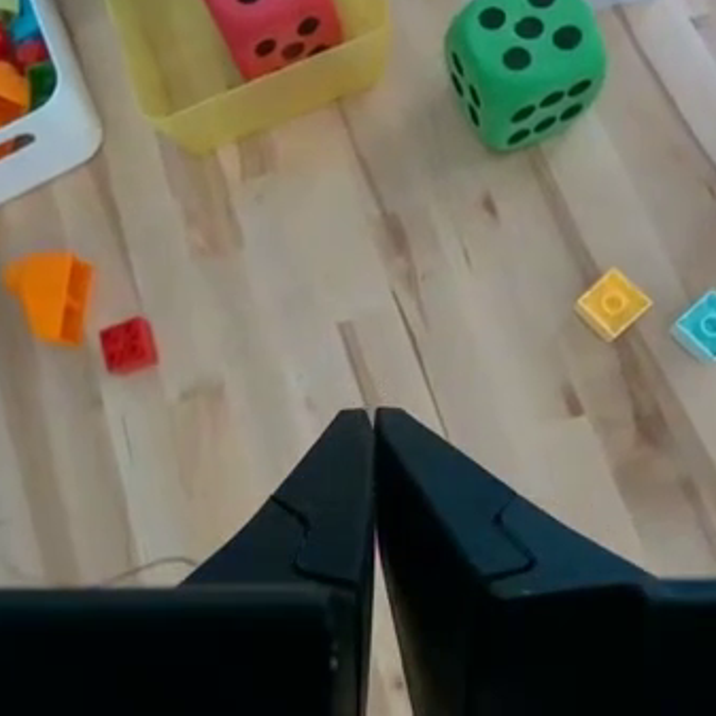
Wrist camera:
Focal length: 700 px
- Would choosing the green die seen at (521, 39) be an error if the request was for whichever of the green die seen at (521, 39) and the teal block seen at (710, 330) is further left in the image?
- no
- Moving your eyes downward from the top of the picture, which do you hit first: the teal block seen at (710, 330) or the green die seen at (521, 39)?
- the green die
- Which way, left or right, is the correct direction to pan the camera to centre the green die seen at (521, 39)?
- right
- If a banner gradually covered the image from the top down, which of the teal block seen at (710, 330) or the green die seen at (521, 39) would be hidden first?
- the green die
